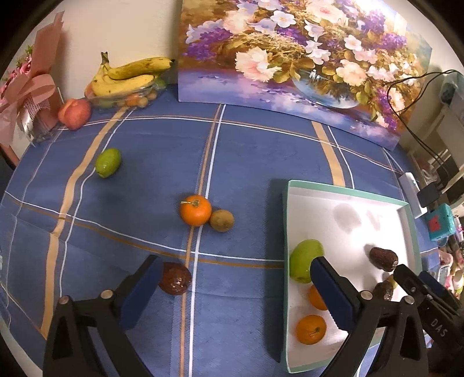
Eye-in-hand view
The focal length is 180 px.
To pan the camera from the green apple toward the green lime, which way should it turn, right or left?
Answer:
left
Suppose the image were accidentally flipped horizontally. Would the flower painting then show up to the left or right of the dark avocado?
Answer:
left
If the robot exchanged the positions of the kiwi and the green apple, would the kiwi appear on the right or left of the green apple?
Answer:
right
If the flower painting were shoved sideways into the green lime, which side of the flower painting would take the hit, right or left, as the camera sees it?
Answer:
left
Would the part of the dish @ column 115, row 102 survive a crop that discards the right half of the image?
Answer:
yes
